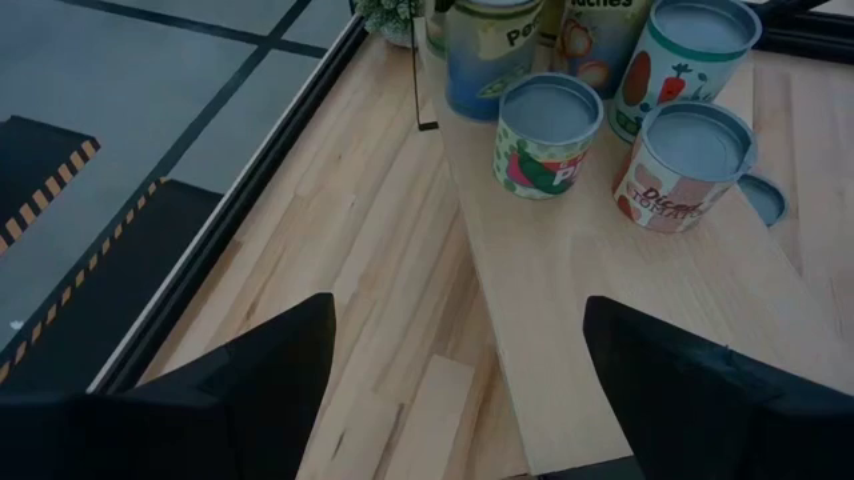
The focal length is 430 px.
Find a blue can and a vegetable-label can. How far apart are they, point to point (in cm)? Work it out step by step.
Blue can: at (494, 26), depth ≈ 26.8 cm
Vegetable-label can: at (701, 34), depth ≈ 26.8 cm
Gap in the image plane ≈ 13.0 cm
Depth gap = 26.8 − 26.8 = 0.0 cm
Straight-line distance = √(gap in the image plane² + depth gap²) = √(13.0² + 0.0²) = 13.0 cm
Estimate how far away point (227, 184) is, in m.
1.665
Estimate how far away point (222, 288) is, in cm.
44.8
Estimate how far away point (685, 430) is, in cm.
7.3
